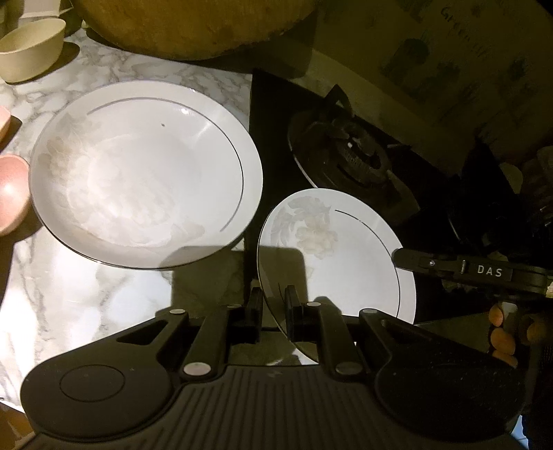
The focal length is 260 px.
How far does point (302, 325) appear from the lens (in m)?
0.101

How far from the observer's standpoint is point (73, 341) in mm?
122

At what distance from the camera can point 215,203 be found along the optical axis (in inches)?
8.31

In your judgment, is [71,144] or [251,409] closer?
[251,409]

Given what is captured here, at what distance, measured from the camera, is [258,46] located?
0.408 m

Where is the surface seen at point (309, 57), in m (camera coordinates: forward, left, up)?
(0.444, -0.075, 0.354)

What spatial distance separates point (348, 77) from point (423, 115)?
0.250 metres

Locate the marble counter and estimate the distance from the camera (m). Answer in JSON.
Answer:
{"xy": [86, 294], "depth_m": 0.142}

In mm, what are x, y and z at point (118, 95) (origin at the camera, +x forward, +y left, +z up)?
(196, 152, 132)

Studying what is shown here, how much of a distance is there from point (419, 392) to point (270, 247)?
148 millimetres

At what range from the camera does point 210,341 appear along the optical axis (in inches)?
2.86

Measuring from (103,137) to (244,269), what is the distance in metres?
0.174

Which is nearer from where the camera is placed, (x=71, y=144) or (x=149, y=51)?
(x=71, y=144)

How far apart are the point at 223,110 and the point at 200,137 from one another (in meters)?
0.039

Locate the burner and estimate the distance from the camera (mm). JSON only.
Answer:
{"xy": [349, 156], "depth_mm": 298}

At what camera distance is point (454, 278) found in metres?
0.161

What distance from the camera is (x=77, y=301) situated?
13.6cm

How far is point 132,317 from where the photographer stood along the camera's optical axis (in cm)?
15.3

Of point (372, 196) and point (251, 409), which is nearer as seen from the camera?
point (251, 409)
